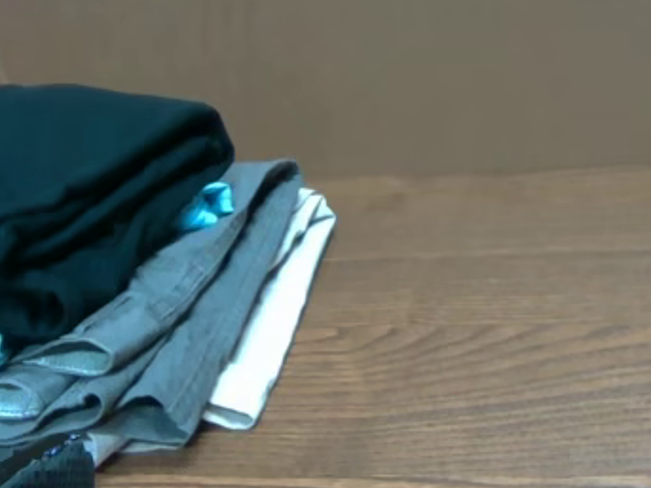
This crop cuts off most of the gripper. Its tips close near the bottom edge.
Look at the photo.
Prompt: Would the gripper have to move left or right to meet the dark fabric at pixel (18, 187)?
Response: That's left.

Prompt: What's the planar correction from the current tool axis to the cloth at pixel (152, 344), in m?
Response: To line the gripper up with the cloth at pixel (152, 344) in its own frame, it should move 0.123 m to the left and 0.112 m down.

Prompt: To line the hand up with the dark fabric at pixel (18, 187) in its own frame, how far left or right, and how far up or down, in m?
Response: It's 0.193 m to the left and 0.037 m down.

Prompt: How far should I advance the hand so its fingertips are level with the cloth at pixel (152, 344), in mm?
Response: The cloth at pixel (152, 344) is 196 mm ahead.

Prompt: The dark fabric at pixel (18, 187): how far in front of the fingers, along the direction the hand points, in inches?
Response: The dark fabric at pixel (18, 187): 9.0 in.

